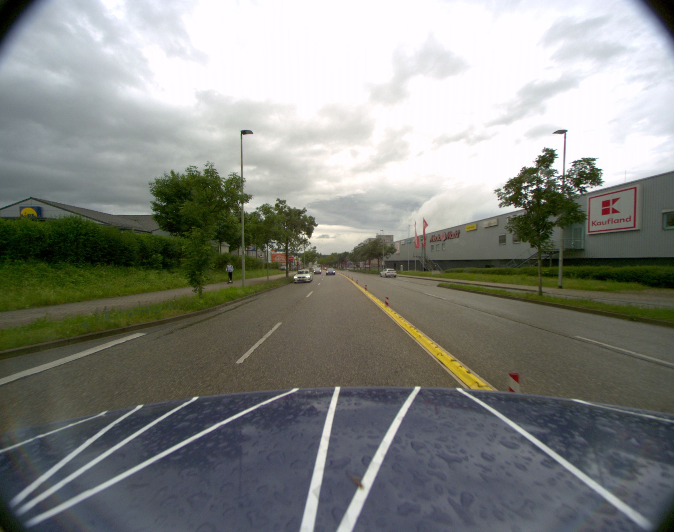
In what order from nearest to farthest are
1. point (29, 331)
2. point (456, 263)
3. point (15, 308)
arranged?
point (29, 331) < point (15, 308) < point (456, 263)

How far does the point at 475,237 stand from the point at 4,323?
50.8 m

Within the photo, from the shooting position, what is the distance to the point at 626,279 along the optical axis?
1632cm

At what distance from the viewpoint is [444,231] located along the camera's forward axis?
5368cm

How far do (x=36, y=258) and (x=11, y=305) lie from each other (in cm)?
673

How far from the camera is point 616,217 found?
22.7m

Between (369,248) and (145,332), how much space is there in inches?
2159

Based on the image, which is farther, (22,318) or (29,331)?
(22,318)

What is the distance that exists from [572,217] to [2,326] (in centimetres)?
2044

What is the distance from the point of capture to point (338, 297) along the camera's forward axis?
12788mm

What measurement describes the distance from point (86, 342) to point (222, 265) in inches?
1086

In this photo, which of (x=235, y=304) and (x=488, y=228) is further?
(x=488, y=228)

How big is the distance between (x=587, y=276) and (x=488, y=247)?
74.5ft

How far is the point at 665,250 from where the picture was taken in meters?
19.7

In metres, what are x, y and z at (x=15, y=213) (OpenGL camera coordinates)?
(-34.92, 5.99, -25.63)

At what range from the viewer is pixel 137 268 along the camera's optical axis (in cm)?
1815

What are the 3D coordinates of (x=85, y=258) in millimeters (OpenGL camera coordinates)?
(-15937, 634, -14910)

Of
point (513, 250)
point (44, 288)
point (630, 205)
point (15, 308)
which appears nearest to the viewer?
point (15, 308)

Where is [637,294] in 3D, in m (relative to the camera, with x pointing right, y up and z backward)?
(16.81, -1.47, -13.31)

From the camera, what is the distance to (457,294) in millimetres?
13902

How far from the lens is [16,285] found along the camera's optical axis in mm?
10314

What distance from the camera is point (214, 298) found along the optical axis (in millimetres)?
10904

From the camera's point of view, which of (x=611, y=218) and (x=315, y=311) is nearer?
(x=315, y=311)
